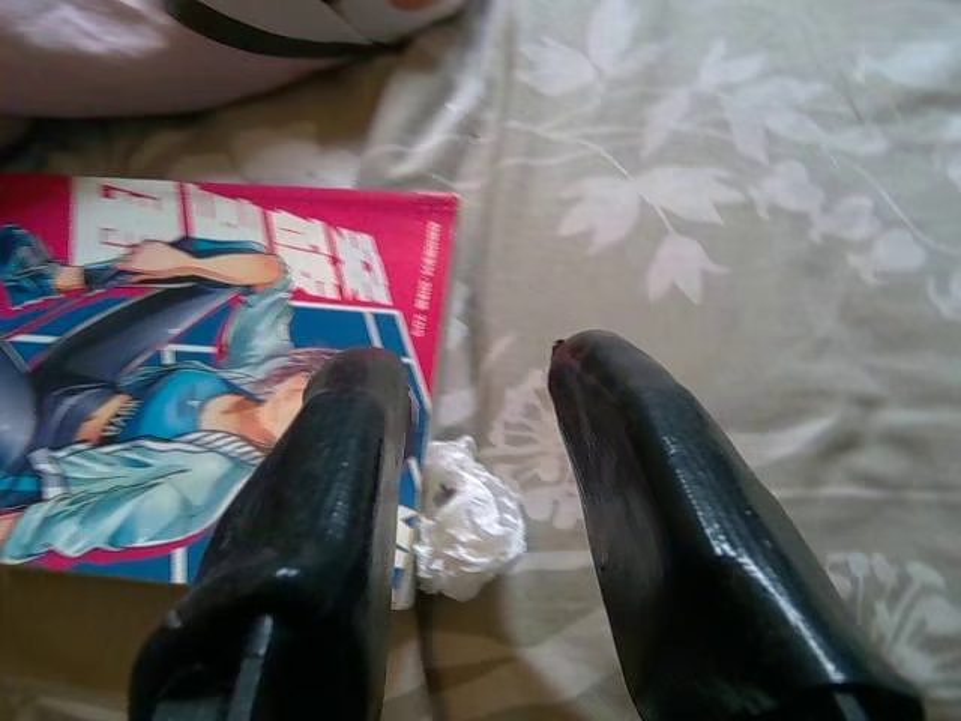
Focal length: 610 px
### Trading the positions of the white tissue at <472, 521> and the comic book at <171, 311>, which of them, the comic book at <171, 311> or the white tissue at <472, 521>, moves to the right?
the comic book

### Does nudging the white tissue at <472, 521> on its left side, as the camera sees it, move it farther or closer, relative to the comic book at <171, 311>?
farther

